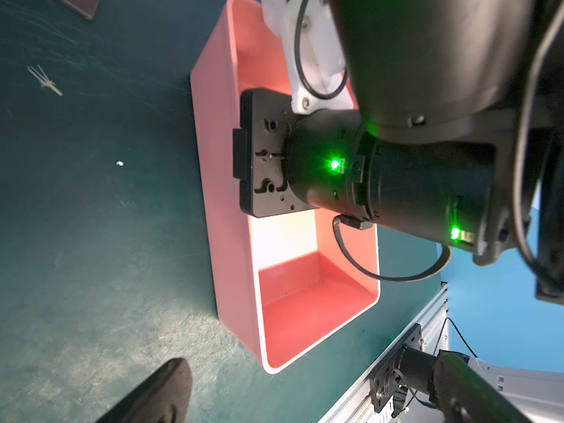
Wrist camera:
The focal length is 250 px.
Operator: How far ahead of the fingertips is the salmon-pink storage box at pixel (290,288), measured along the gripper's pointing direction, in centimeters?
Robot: 15.4 cm
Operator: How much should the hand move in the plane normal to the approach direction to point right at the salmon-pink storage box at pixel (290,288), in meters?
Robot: 0.029 m to the left / 0.121 m down
